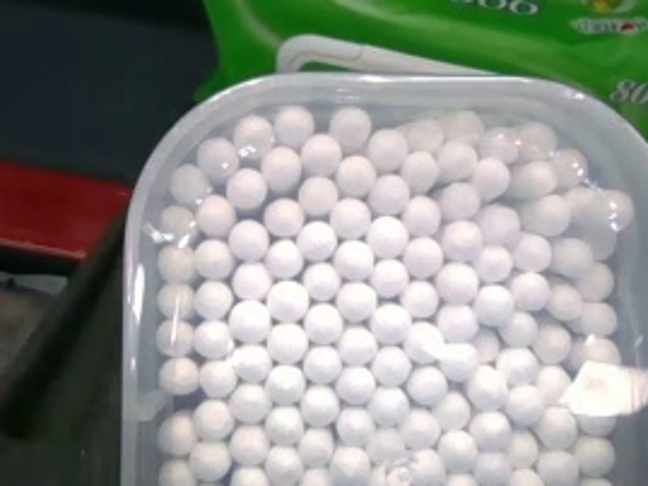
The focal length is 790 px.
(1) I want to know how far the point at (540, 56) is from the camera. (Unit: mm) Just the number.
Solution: 281
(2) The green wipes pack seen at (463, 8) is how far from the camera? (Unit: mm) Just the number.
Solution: 288
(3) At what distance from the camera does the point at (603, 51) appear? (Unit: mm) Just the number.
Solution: 280
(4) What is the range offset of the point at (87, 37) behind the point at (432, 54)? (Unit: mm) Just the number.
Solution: 155
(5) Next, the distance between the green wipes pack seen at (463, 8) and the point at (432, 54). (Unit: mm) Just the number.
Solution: 21
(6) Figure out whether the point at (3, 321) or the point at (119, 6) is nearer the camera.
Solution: point at (119, 6)
